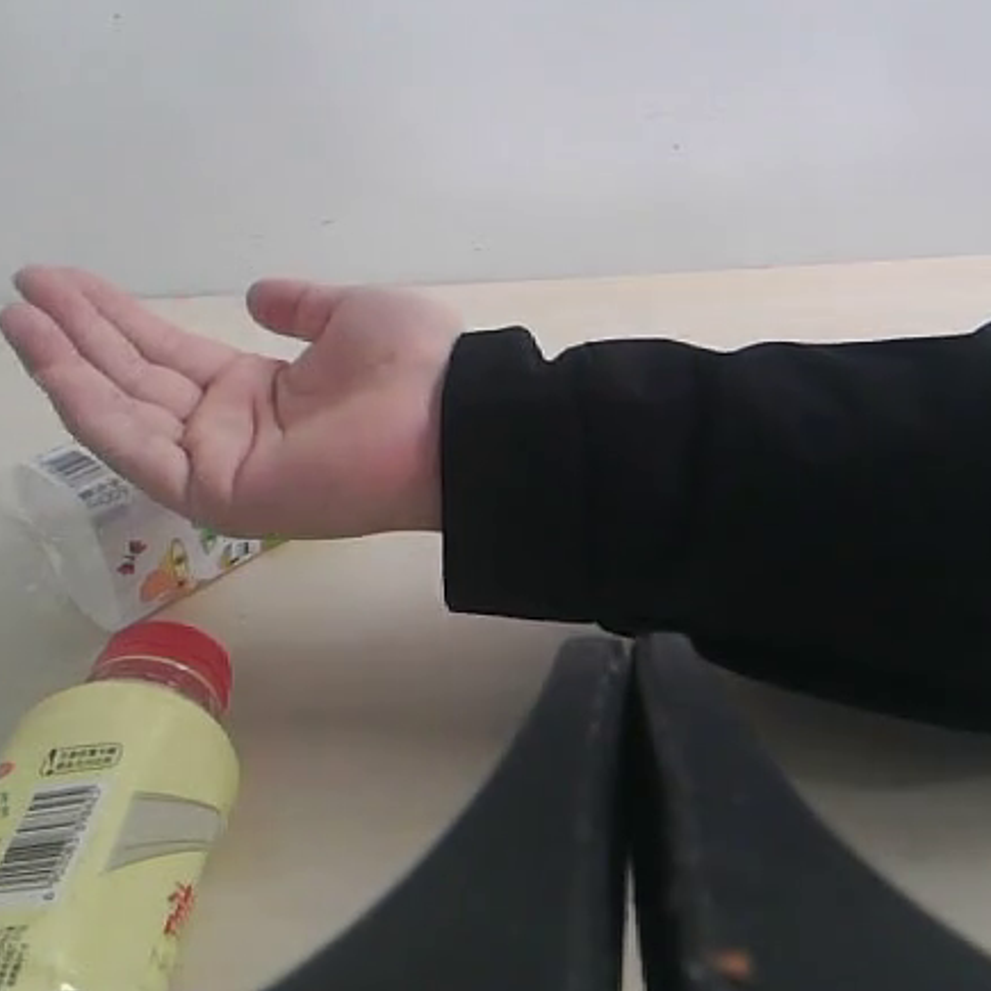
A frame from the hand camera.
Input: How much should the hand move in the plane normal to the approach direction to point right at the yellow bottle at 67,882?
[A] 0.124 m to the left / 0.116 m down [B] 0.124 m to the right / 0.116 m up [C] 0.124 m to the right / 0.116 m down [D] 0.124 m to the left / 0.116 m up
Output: [A] 0.124 m to the left / 0.116 m down
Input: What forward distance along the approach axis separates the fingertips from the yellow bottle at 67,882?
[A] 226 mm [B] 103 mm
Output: [B] 103 mm
